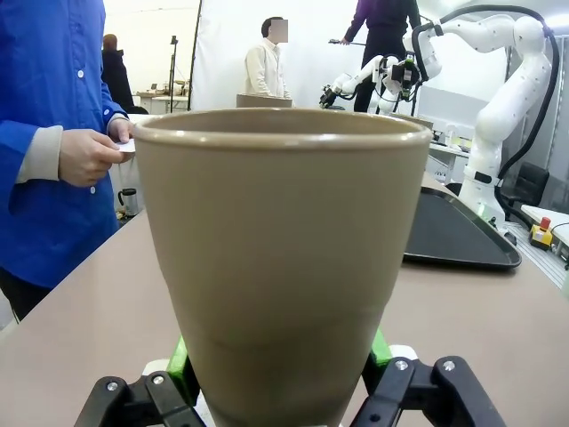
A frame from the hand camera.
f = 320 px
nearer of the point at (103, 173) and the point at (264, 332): the point at (264, 332)
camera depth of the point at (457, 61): 280.6 cm
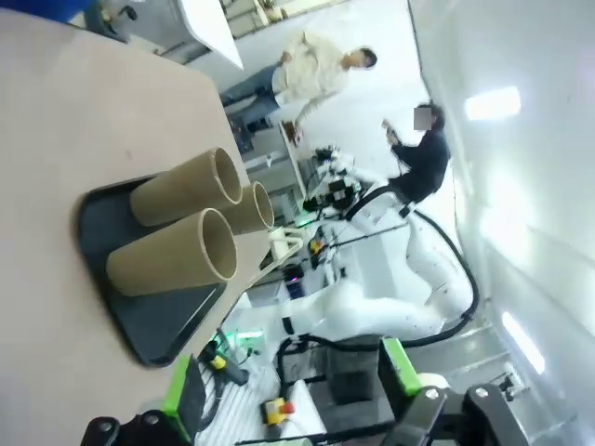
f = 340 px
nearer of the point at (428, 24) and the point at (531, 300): the point at (531, 300)
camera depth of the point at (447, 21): 290.1 cm
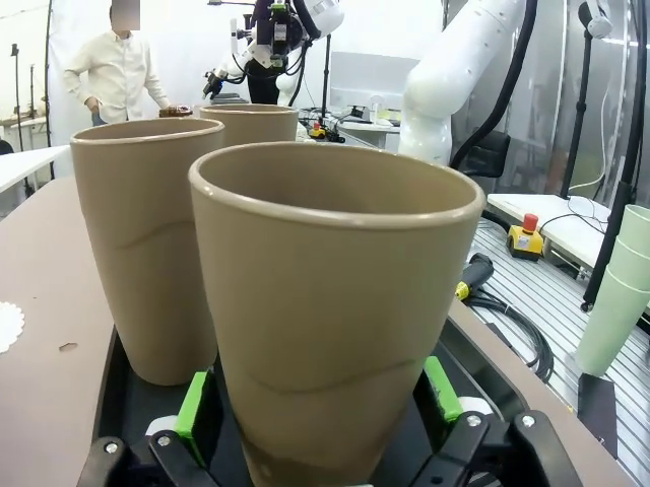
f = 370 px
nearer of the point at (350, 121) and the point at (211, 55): the point at (350, 121)
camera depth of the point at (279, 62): 59.2 cm
